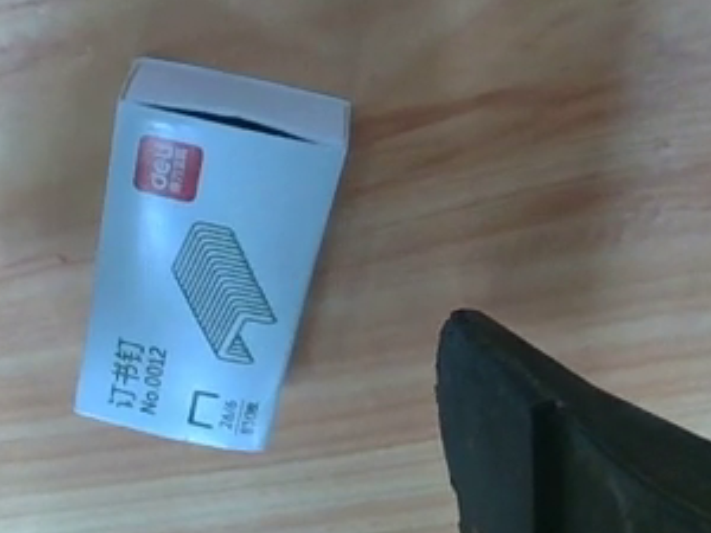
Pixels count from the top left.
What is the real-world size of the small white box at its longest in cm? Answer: Probably 5.6 cm.
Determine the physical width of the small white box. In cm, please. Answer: Something like 2.9 cm.
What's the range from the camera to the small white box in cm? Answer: The camera is 13.0 cm from the small white box.
